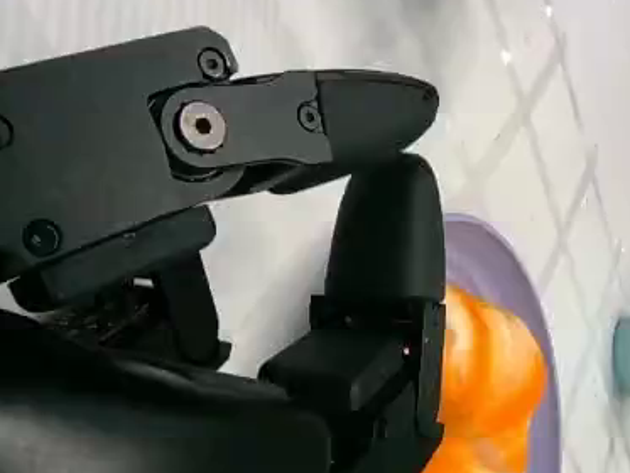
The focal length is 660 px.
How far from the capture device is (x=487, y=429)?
0.271 meters

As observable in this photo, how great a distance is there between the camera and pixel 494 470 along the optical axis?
277mm

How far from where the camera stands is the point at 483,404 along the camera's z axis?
10.36 inches

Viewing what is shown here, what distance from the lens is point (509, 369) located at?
26.8cm

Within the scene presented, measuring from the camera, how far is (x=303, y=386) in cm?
9.6

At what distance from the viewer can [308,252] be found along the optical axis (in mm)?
264
